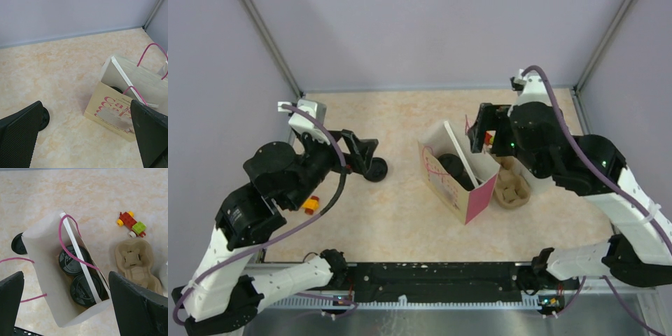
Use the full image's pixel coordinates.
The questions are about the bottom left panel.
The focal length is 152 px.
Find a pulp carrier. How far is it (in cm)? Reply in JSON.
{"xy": [135, 260], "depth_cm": 48.9}
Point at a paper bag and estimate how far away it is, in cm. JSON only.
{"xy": [42, 269], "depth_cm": 33.8}
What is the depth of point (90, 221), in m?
0.600
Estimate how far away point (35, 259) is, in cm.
32.6
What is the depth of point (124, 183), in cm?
61.1
